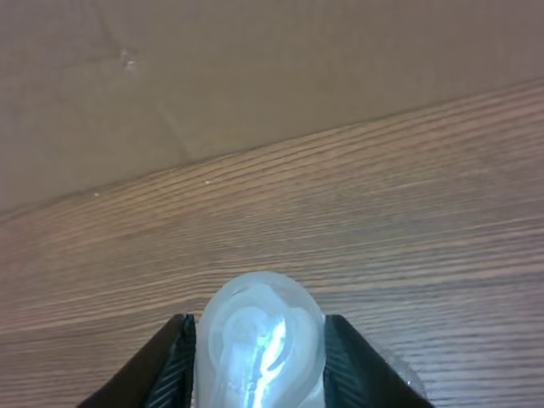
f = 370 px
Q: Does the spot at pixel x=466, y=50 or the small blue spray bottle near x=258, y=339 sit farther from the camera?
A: spot at pixel x=466, y=50
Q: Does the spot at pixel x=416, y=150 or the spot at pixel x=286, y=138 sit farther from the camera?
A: spot at pixel x=286, y=138
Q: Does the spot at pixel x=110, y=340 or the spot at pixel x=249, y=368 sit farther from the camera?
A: spot at pixel x=110, y=340
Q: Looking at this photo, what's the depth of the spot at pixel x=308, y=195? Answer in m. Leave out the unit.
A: 0.323
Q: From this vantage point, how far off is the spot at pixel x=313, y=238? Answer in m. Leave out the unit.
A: 0.296
